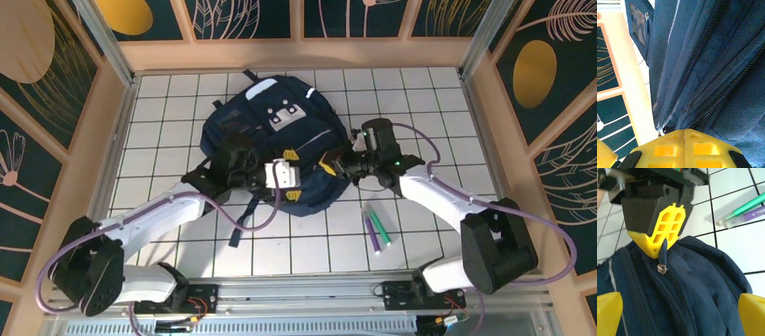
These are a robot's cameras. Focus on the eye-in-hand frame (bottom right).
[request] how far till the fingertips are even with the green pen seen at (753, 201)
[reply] 237 millimetres.
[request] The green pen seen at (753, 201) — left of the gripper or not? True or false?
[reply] False.
